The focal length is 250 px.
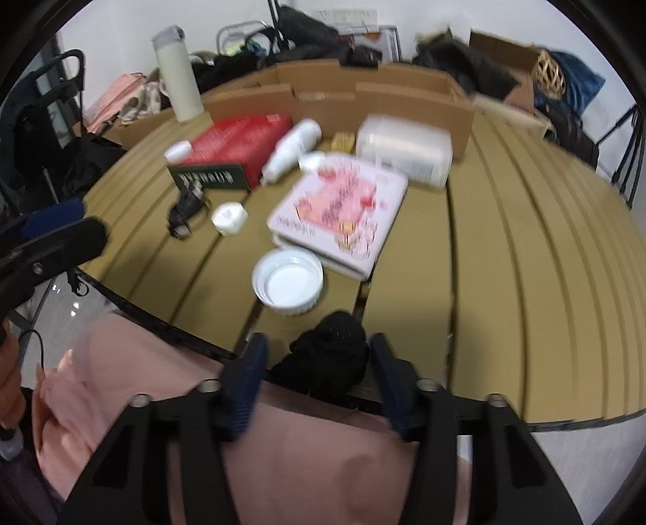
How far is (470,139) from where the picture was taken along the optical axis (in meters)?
0.264

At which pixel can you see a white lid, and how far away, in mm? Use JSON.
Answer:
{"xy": [288, 281], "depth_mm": 145}

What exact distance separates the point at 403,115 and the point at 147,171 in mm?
354

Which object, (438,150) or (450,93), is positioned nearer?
(438,150)

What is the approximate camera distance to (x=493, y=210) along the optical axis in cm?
18.4

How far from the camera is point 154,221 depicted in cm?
21.1

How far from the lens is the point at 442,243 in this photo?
167 mm

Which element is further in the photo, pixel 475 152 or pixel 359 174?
pixel 475 152

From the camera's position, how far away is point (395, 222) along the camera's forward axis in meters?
0.180

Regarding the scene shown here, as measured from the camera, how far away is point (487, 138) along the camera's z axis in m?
0.271

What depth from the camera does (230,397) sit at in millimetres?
72

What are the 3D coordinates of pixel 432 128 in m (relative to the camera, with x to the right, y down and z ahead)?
(0.112, -0.144, 0.198)

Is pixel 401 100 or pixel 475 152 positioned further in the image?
pixel 475 152

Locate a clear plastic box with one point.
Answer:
(404,150)

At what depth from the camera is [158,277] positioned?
171 millimetres

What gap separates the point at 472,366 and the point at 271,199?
196 mm

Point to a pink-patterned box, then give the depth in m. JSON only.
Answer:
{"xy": [339, 210], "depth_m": 0.165}

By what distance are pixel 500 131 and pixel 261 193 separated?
1.369 ft

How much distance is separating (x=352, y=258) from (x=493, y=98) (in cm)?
55.0

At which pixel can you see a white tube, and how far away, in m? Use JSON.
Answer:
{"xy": [293, 150], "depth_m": 0.215}

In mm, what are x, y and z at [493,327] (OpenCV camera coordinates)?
(112, 34, 128)
